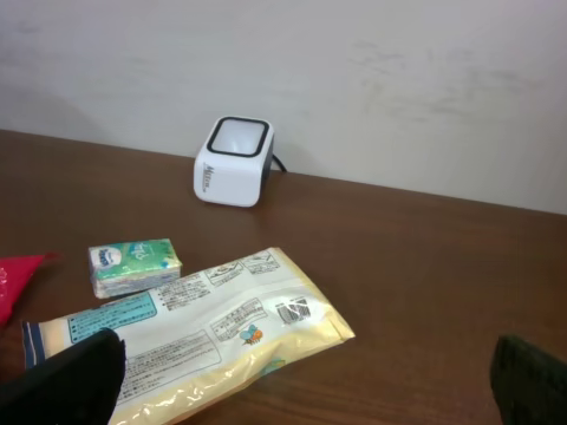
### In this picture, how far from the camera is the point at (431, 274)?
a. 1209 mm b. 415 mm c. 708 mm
b

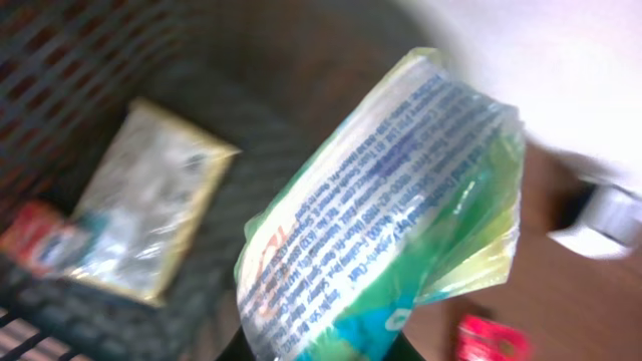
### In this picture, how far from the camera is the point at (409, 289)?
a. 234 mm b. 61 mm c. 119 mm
b

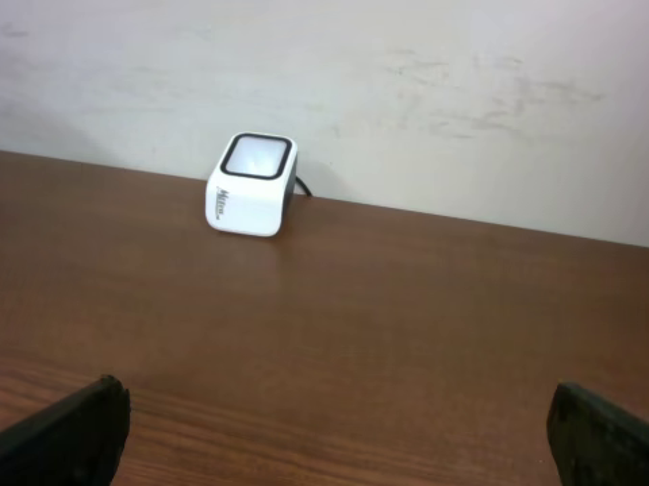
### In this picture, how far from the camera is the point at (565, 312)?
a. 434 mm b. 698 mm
a

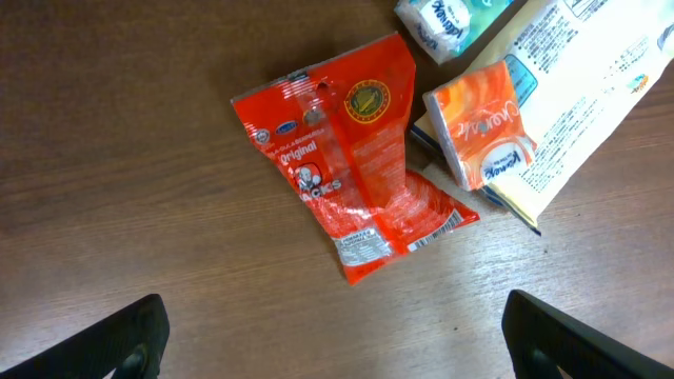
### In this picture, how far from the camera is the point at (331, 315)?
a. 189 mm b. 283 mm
b

